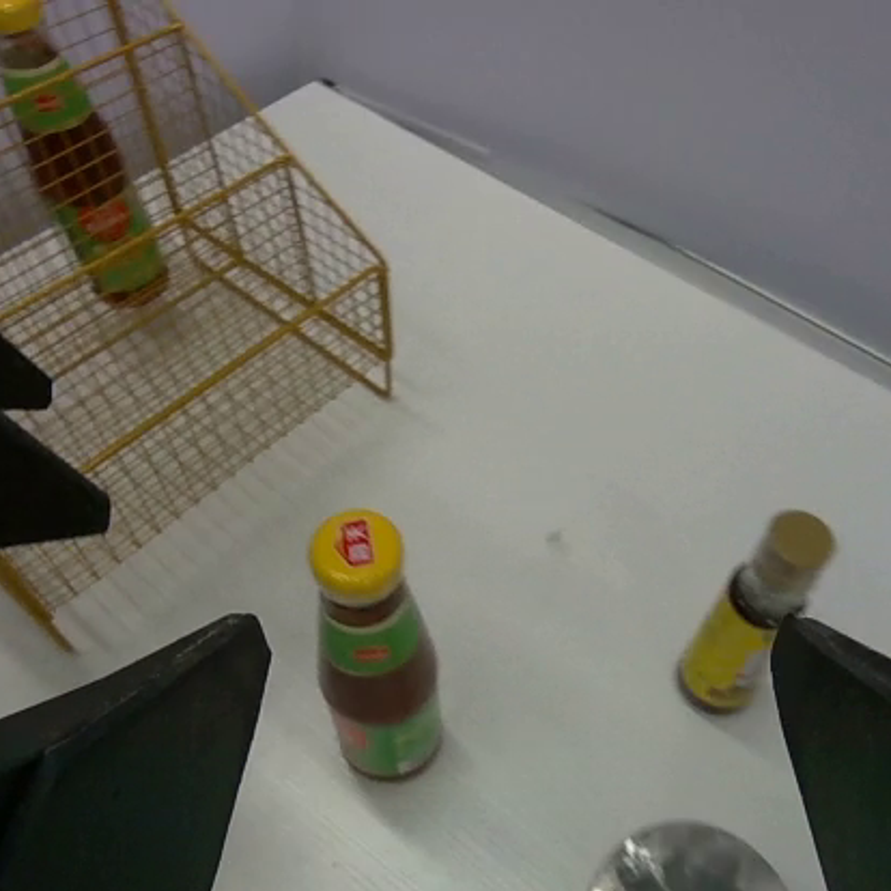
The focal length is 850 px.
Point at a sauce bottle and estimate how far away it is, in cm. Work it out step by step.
Location: (379, 666)
Opposite edges: (319, 649), (429, 640)
Apparent span = √((429 - 319)² + (649 - 640)²) = 110 px
True span ≈ 4.5 cm
Depth = focal length · true span / apparent span = 850 · 4.5 / 110 = 34.8 cm
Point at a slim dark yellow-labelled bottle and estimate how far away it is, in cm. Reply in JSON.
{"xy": [724, 661], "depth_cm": 41.5}
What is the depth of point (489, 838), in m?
0.420
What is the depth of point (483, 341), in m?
0.613
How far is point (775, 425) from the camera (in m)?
0.582
